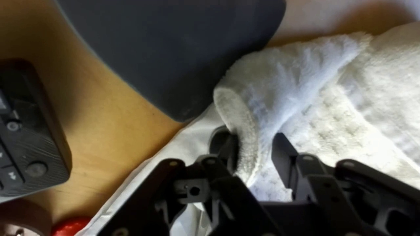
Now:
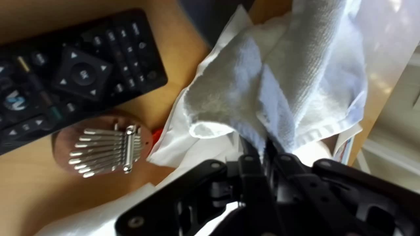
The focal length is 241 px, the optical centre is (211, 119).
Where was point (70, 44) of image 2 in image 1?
out of view
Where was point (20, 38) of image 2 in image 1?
out of view
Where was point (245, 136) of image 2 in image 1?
moved
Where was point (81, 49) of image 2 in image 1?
out of view
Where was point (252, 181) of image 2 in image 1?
on the gripper
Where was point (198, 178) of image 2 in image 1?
on the gripper
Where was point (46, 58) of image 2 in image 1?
out of view
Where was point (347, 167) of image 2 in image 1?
on the gripper
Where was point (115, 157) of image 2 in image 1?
out of view
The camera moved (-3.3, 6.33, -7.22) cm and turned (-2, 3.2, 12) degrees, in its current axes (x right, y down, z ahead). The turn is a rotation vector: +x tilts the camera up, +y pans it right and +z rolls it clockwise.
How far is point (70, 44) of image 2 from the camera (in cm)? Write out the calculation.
In image 1: out of view, so can't triangulate
Depth ≈ 13.7 cm
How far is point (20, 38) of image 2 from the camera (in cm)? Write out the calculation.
In image 1: out of view, so can't triangulate
Depth ≈ 14.4 cm
